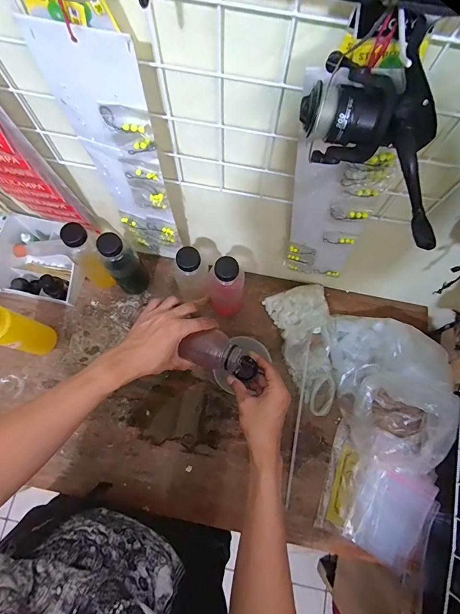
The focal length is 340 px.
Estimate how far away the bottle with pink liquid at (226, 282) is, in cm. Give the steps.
Endpoints: (228, 255), (223, 316)
Real size: about 11.6 cm
Size in the image = sqrt((228 - 223)^2 + (316 - 255)^2) = 61 px
Distance from the camera = focal length * real size / size in the image = 340 * 11.6 / 61 = 64.7 cm
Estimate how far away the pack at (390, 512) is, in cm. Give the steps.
Endpoints: (427, 475), (392, 570)
Real size: about 18.4 cm
Size in the image = sqrt((427 - 392)^2 + (570 - 475)^2) = 101 px
Distance from the camera = focal length * real size / size in the image = 340 * 18.4 / 101 = 61.9 cm
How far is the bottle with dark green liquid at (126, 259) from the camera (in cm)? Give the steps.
Endpoints: (102, 233), (142, 293)
Real size: about 13.9 cm
Size in the image = sqrt((142 - 102)^2 + (293 - 233)^2) = 72 px
Distance from the camera = focal length * real size / size in the image = 340 * 13.9 / 72 = 65.6 cm
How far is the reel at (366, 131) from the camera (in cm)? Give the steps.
Endpoints: (420, 15), (420, 249)
Real size: about 17.8 cm
Size in the image = 249 - 15 = 234 px
Distance from the camera = focal length * real size / size in the image = 340 * 17.8 / 234 = 25.9 cm
